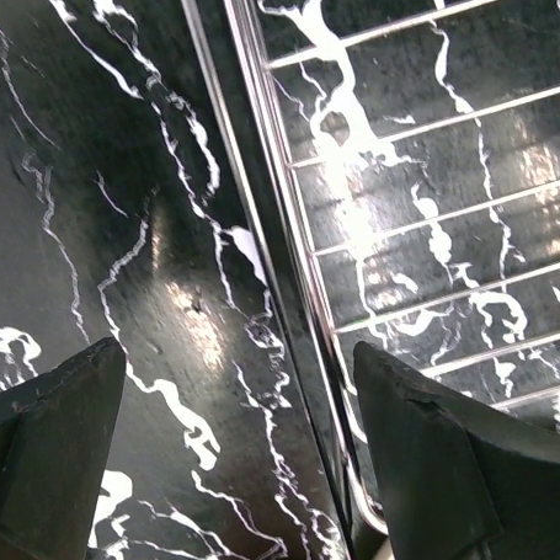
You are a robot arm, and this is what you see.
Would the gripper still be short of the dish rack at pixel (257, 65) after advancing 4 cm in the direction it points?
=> Yep.
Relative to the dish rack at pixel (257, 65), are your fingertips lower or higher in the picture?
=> Lower.
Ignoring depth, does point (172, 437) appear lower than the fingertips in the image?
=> Yep.
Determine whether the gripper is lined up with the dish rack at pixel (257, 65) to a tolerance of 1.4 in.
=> Nope.
